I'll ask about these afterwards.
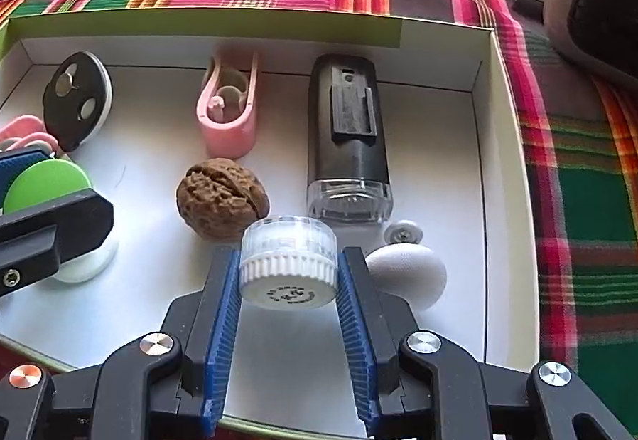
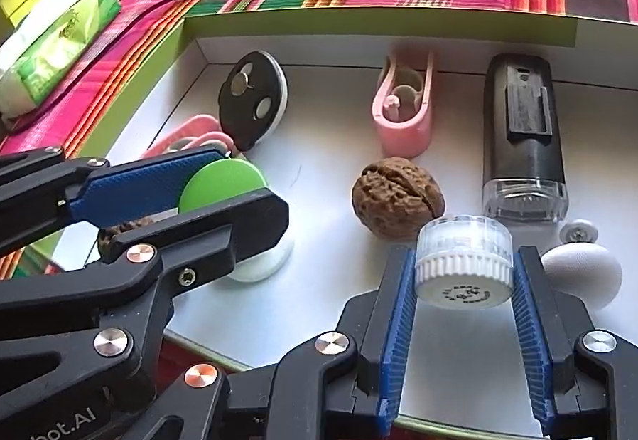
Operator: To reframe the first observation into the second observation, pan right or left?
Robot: left
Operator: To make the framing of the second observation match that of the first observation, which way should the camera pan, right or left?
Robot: right
